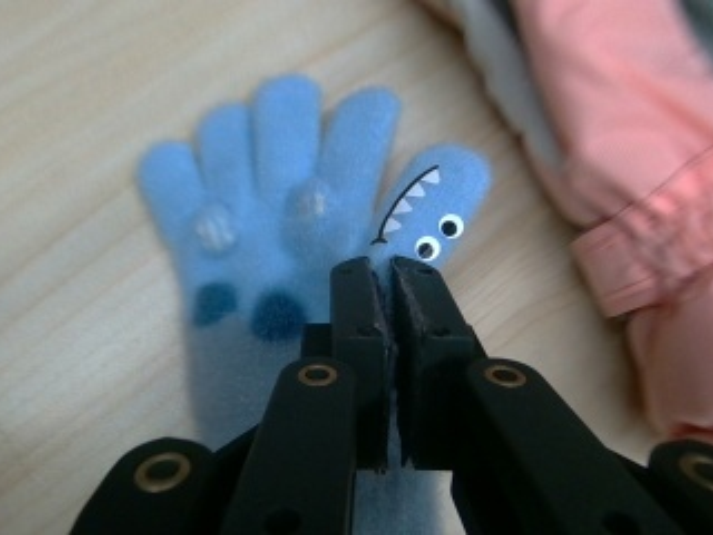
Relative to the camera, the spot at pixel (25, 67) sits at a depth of 15 cm.
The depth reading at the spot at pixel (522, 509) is 5 cm.
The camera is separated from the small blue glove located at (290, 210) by 13 cm.
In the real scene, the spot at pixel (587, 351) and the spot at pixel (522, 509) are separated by 9 cm, point to point.
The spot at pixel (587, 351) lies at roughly 13 cm from the camera.
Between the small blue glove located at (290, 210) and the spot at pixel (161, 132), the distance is 5 cm.
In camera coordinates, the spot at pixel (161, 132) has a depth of 15 cm.
